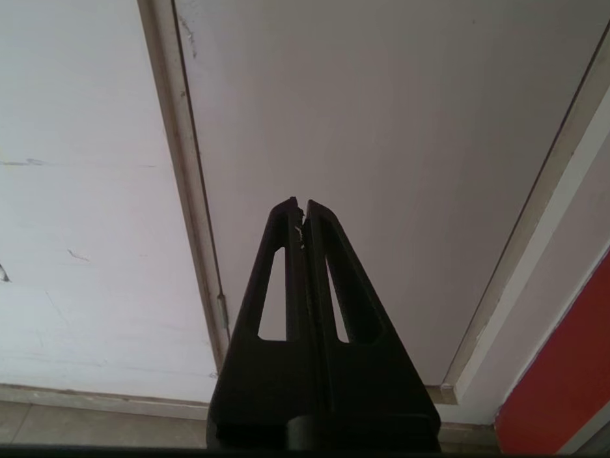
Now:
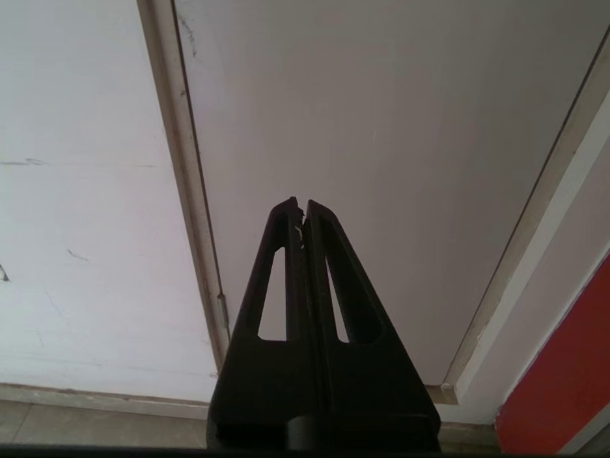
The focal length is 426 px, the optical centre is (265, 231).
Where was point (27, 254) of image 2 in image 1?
[27, 254]
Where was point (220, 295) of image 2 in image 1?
[220, 295]
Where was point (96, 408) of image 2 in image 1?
[96, 409]
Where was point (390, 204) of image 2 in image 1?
[389, 205]
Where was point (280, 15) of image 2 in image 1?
[280, 16]
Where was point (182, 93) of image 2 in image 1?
[182, 94]
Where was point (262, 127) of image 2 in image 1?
[261, 127]
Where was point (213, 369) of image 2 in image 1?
[213, 370]
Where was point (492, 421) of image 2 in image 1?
[491, 422]
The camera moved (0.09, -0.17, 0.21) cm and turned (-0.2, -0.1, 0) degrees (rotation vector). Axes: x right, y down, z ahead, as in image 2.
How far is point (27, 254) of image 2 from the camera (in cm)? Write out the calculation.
Match in image 1: (27, 254)
Lens distortion: small
Without the rotation = (27, 254) rotated by (0.2, 0.1, 0) degrees = (28, 252)
Disparity in y = 252 − 254 = -2 px, too small to triangulate
Depth by eye ≈ 80.0 cm
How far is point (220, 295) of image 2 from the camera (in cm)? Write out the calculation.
Match in image 1: (220, 295)
Lens distortion: small
Without the rotation = (220, 295) rotated by (0.2, 0.1, 0) degrees = (221, 293)
Disparity in y = 293 − 295 = -2 px, too small to triangulate
Depth by eye ≈ 86.6 cm
